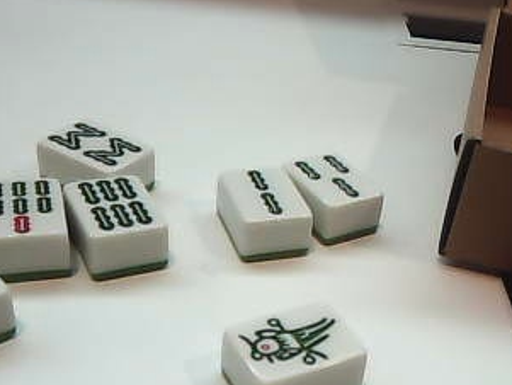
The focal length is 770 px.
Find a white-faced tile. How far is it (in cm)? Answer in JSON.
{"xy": [291, 363], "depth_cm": 26.4}
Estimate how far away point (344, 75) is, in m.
0.520
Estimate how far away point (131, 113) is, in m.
0.437
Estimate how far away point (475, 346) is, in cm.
31.9
